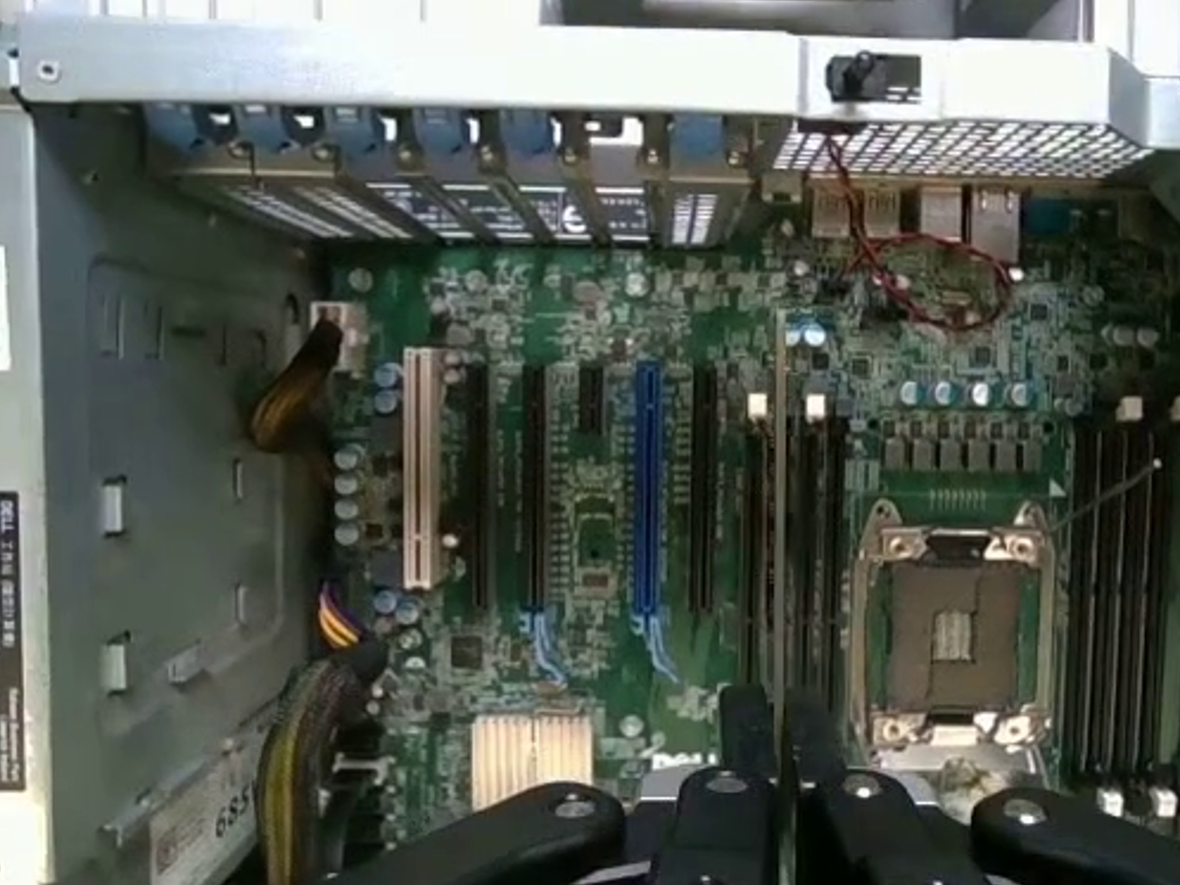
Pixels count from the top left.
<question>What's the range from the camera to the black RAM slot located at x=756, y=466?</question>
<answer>About 0.347 m</answer>
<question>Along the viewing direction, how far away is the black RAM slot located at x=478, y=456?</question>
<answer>About 0.343 m</answer>
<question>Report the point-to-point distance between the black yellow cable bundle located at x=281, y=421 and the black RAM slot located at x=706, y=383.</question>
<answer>About 0.144 m</answer>
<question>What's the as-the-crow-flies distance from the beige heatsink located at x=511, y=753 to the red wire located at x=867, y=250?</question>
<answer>About 0.227 m</answer>
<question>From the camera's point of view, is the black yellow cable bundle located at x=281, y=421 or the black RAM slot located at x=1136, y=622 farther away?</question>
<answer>The black RAM slot</answer>
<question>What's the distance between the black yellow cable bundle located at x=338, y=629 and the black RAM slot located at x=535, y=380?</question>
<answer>About 0.109 m</answer>
